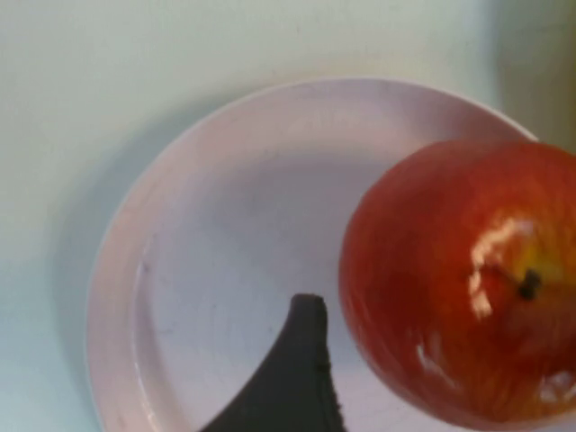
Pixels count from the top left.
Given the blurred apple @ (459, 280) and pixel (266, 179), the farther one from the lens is pixel (266, 179).
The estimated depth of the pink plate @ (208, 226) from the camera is 22 cm.
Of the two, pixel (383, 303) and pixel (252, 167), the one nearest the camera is pixel (383, 303).
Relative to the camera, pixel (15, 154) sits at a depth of 23 cm.
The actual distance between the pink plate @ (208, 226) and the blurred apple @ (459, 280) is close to 11 cm.
